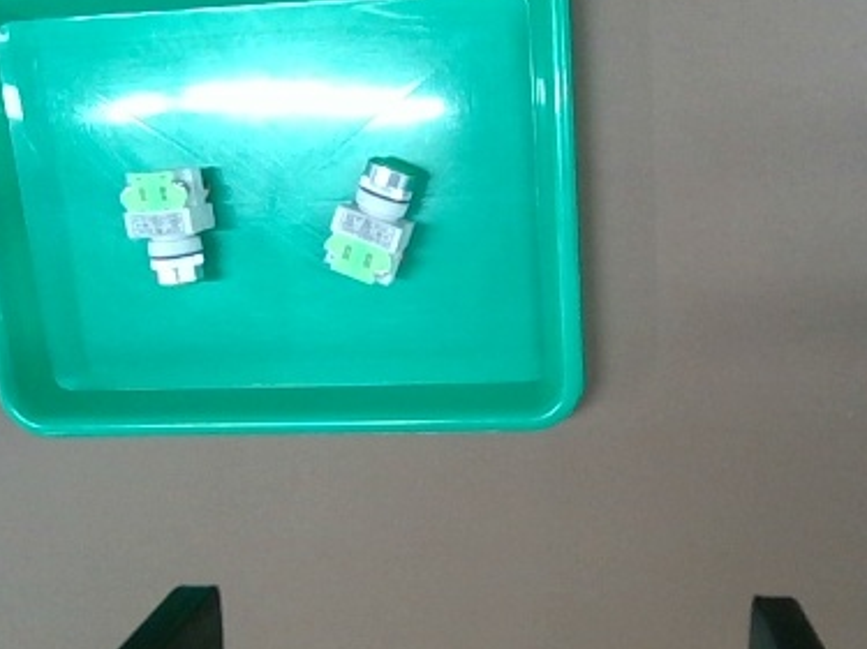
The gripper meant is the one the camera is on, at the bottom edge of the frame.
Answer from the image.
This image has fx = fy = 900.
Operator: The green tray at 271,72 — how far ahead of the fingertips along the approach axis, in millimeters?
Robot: 334 millimeters
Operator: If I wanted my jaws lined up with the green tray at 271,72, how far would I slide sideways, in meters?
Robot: left by 0.137 meters
